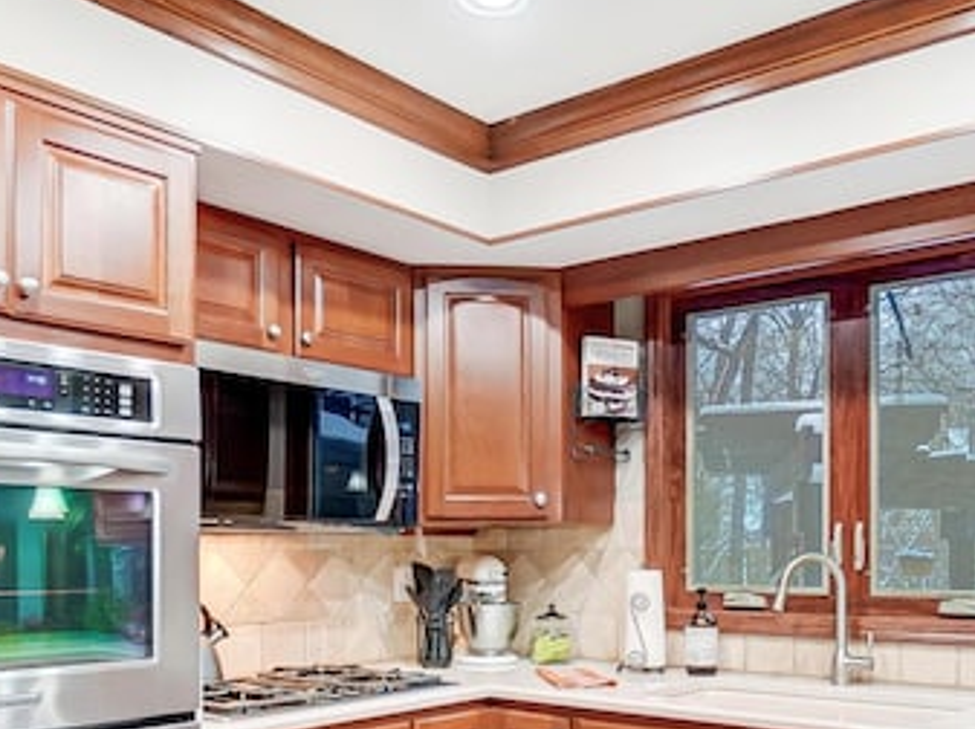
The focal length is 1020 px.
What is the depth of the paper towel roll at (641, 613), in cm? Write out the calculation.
Edges: (644, 568), (644, 671)
Actual size ≈ 31.7 cm
Size in the image = 671 - 568 = 103 px
Depth = focal length · actual size / size in the image = 1020 · 31.7 / 103 = 313.9 cm
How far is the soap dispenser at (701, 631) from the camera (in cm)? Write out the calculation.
Edges: (701, 587), (701, 675)
Actual size ≈ 26.0 cm
Size in the image = 675 - 587 = 88 px
Depth = focal length · actual size / size in the image = 1020 · 26.0 / 88 = 301.4 cm
